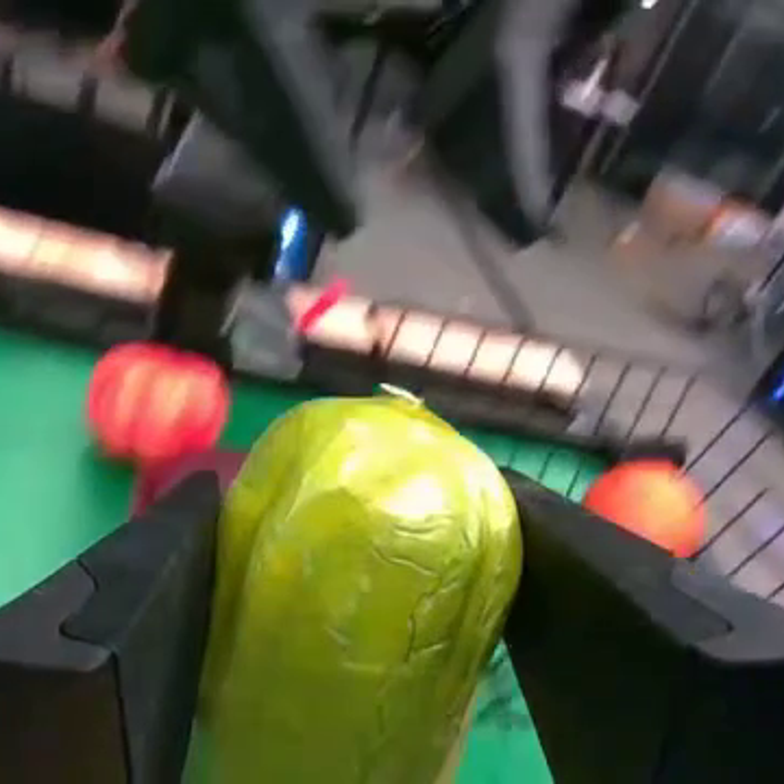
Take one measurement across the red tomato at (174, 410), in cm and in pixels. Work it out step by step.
Physical size: about 7.9 cm
Edges: (90, 389), (225, 423)
Size in the image = sqrt((225 - 90)^2 + (423 - 389)^2) = 139 px
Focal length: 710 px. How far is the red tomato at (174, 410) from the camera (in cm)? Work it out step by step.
Distance from the camera = focal length * physical size / size in the image = 710 * 7.9 / 139 = 40.4 cm
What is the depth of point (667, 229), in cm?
466.2
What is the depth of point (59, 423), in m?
0.439
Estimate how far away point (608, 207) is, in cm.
486.9
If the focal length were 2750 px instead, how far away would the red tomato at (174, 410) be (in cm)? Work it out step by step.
Distance from the camera = focal length * physical size / size in the image = 2750 * 7.9 / 139 = 156.3 cm
